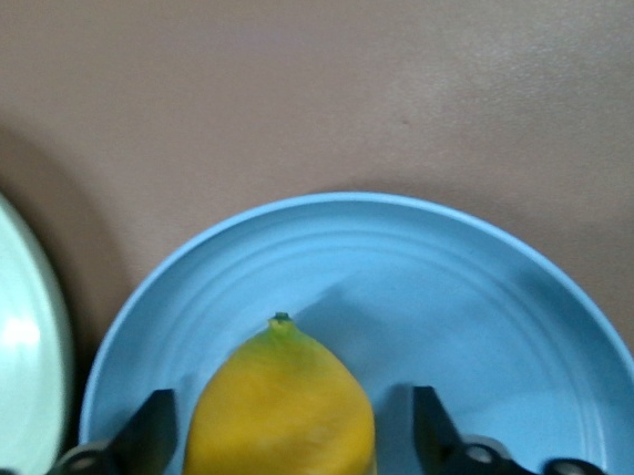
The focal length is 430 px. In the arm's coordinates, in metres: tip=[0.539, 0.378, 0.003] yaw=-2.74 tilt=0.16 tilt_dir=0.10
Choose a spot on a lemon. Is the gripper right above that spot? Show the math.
Lemon: at (283, 434)
Spot straight below the gripper: (295, 395)
Offset right in the picture ≈ 0.006 m (as if seen from straight overhead; perspective puts the point's pixel left of the landing spot)
Offset up in the picture ≈ 0.009 m (as if seen from straight overhead; perspective puts the point's pixel below the landing spot)
Picture right, in the arm's axes = (cos(yaw), sin(yaw)) = (cos(-2.74), sin(-2.74)) = (-0.920, -0.391)
Picture up, in the arm's axes = (-sin(yaw), cos(yaw)) = (0.391, -0.920)
Move = offset right × picture right + offset up × picture up = 0.006 × (-0.920, -0.391) + 0.009 × (0.391, -0.920) = (-0.002, -0.011) m
Target = tip + move = (0.539, 0.378) + (-0.002, -0.011) = (0.537, 0.367) m
Length of the move = √((-0.002)² + (-0.011)²) = 0.011 m
Lined up (within 0.02 m)? 0.011 < 0.02, so yes
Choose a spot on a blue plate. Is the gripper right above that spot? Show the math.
Blue plate: at (421, 293)
Spot straight below the gripper: (295, 395)
Offset right in the picture ≈ 0.046 m
Offset up in the picture ≈ 0.042 m
Picture right, in the arm's axes = (cos(yaw), sin(yaw)) = (cos(-2.74), sin(-2.74)) = (-0.920, -0.391)
Picture up, in the arm's axes = (-sin(yaw), cos(yaw)) = (0.391, -0.920)
Move = offset right × picture right + offset up × picture up = 0.046 × (-0.920, -0.391) + 0.042 × (0.391, -0.920) = (-0.026, -0.057) m
Target = tip + move = (0.539, 0.378) + (-0.026, -0.057) = (0.513, 0.321) m
Length of the move = √((-0.026)² + (-0.057)²) = 0.063 m
Lined up (within 0.02 m)? 0.063 ≥ 0.02, so no
